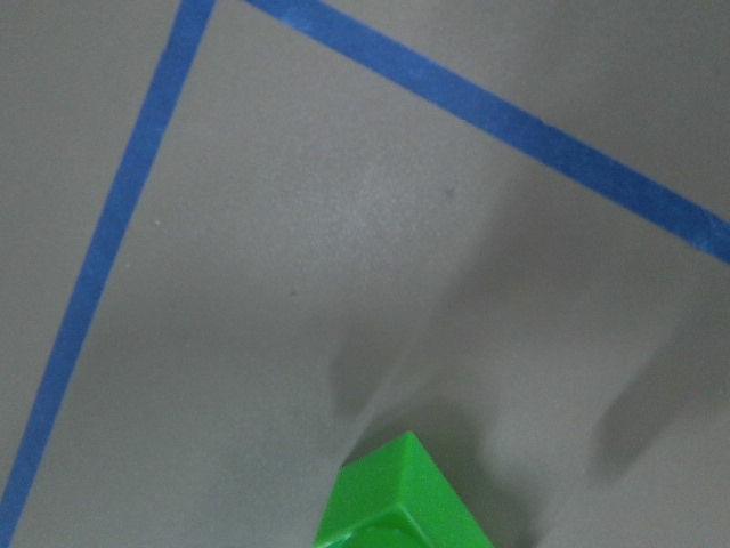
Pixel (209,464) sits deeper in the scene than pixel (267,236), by twenty-eight millimetres.
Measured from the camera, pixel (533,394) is one hundred sixty-six millimetres away.
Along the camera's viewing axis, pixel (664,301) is one hundred fifty-five millimetres out.
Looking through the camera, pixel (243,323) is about one hundred seventy-six millimetres away.
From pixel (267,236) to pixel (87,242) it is sixty-five millimetres.
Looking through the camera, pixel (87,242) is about one hundred eighty millimetres away.
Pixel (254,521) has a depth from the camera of one hundred ninety-eight millimetres.
